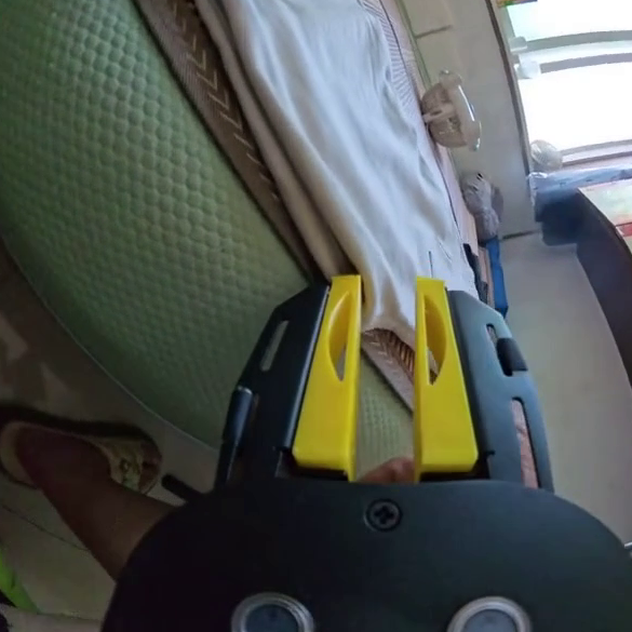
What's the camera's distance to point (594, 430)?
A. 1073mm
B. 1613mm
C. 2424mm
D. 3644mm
A
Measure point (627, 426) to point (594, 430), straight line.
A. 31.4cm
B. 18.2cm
B
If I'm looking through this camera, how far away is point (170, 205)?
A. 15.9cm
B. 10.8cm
A
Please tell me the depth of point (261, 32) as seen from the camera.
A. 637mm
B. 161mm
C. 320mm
B
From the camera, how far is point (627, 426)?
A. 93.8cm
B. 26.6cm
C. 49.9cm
A
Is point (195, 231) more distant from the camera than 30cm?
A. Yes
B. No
B
